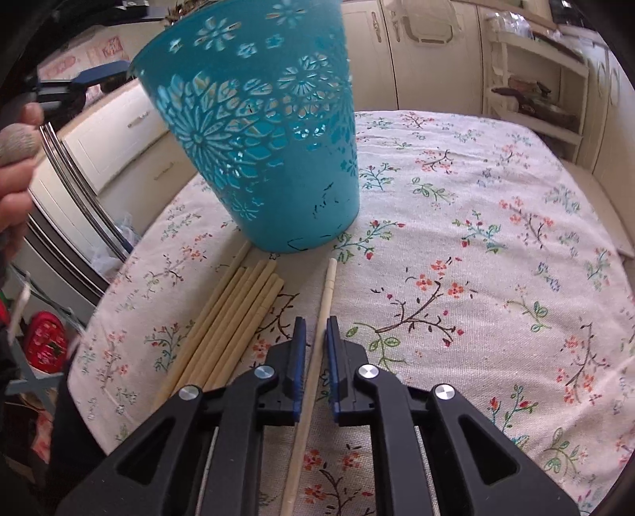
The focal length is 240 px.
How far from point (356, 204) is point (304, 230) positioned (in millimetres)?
48

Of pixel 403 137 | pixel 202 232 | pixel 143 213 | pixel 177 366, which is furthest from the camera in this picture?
pixel 143 213

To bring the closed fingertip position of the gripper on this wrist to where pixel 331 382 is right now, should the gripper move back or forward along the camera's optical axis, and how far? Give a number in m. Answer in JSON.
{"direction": "back", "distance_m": 0.051}

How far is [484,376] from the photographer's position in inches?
3.51

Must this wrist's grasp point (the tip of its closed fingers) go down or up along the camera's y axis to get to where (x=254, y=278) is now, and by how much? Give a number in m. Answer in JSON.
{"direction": "up", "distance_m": 0.028}

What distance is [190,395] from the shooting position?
6.3cm

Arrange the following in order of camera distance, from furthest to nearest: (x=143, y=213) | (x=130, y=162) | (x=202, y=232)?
(x=143, y=213) > (x=130, y=162) > (x=202, y=232)

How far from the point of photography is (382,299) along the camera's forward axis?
0.134 metres

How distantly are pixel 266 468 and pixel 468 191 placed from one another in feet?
0.774

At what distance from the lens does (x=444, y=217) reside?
0.524 ft

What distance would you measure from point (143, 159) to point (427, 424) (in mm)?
1339

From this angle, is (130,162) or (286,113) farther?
(130,162)

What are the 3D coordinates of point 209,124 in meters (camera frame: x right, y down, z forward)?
(-0.050, -0.065, 0.091)

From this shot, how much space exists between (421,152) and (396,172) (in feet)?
0.165

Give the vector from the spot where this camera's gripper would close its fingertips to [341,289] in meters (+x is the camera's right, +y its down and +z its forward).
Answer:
(0.013, -0.023, 0.016)

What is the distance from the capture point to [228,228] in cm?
21.1

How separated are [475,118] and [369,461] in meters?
0.404

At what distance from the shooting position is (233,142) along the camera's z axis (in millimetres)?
100

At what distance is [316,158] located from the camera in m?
0.121

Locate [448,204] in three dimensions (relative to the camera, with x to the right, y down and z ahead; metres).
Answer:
(0.102, -0.048, 0.167)

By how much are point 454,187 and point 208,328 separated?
219 mm

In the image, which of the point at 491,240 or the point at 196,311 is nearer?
the point at 491,240

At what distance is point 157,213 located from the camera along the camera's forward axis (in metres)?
1.068

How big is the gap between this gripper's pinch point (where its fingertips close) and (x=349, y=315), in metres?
0.019

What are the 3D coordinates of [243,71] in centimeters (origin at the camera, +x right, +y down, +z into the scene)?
(-3.0, -7.9, 7.2)

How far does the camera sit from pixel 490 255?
0.430 ft
